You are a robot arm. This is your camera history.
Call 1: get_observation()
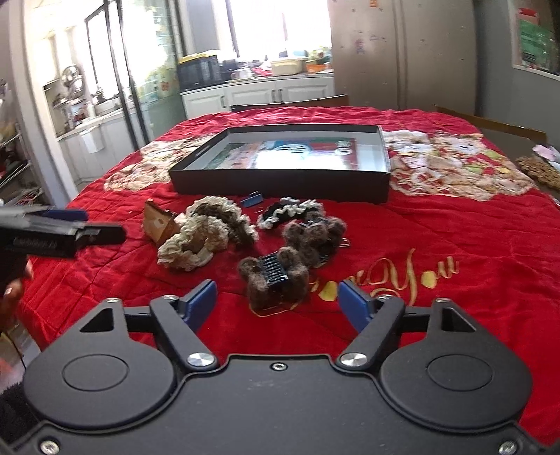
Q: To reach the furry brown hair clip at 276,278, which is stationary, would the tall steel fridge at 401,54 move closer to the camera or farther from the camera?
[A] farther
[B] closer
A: [B] closer
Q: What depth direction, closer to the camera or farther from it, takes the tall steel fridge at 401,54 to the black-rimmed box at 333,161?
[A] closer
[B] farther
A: [A] closer
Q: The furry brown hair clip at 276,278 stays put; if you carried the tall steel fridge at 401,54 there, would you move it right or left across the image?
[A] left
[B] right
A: [A] left
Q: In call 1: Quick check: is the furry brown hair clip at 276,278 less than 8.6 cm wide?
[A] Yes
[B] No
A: [A] Yes
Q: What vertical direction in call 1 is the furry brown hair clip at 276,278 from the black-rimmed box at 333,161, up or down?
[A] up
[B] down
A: [B] down
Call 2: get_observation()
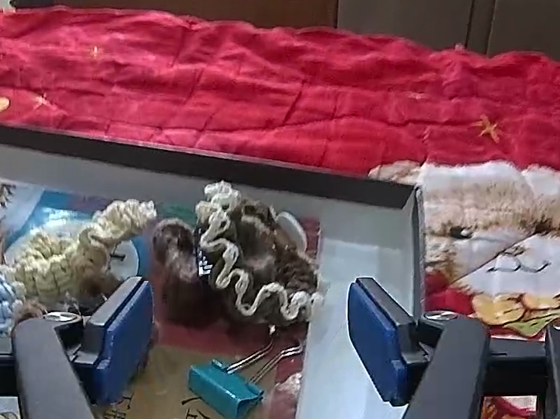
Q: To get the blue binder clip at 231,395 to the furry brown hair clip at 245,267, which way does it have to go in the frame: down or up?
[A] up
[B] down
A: [A] up
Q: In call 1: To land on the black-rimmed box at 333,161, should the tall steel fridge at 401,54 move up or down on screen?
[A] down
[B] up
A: [A] down
